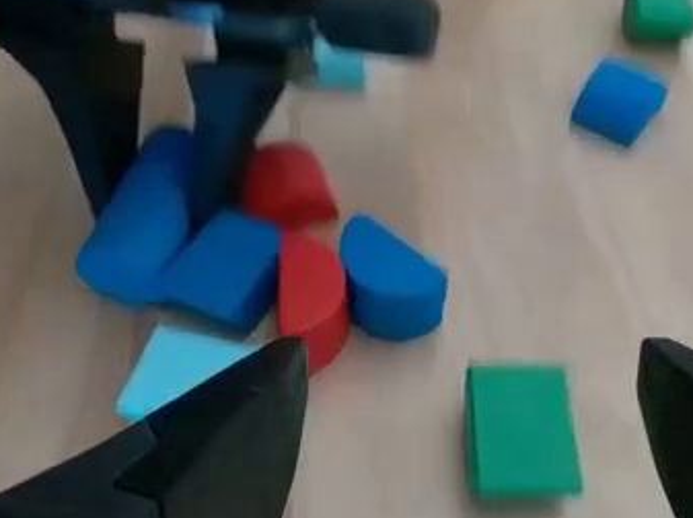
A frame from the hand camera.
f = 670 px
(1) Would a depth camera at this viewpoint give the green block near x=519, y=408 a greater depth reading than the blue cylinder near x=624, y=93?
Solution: no
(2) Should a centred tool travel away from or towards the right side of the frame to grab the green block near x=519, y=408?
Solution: towards
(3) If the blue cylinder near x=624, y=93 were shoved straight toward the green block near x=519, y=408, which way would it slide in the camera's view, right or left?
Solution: left
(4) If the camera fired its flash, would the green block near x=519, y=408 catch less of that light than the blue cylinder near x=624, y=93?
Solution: no
